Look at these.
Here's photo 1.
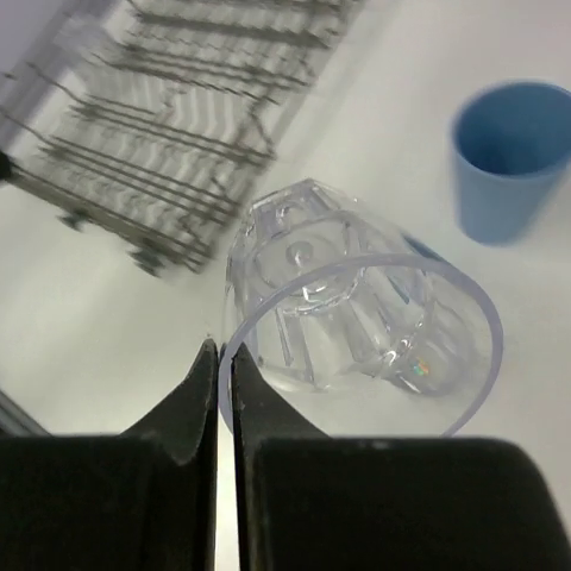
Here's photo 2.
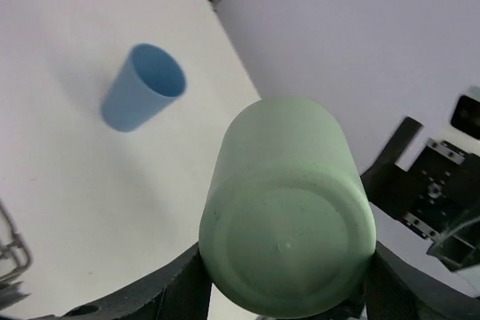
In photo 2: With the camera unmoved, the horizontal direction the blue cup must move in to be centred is right.
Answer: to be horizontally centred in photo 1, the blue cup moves left.
